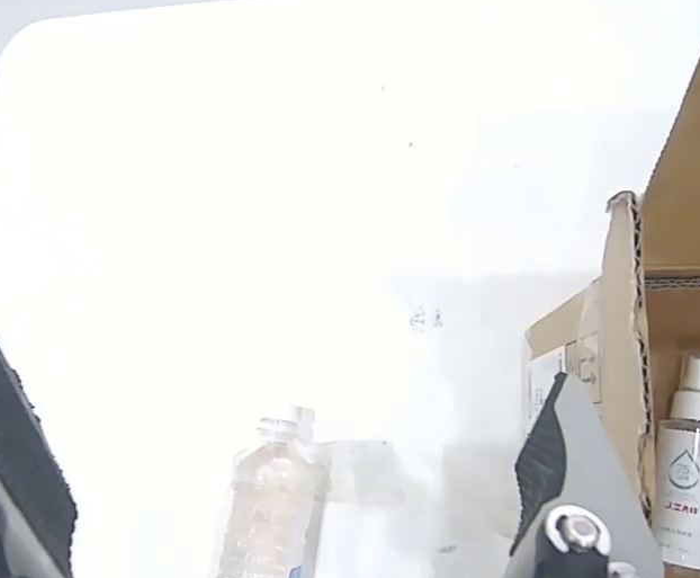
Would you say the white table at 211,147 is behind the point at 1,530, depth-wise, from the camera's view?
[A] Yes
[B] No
A
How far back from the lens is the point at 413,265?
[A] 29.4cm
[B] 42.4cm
B
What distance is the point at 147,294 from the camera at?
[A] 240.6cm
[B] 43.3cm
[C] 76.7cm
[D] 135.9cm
B
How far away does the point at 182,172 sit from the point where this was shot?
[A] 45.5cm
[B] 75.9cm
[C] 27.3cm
A
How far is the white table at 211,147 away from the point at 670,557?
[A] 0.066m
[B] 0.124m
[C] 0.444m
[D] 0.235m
C
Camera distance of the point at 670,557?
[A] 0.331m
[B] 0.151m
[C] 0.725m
A
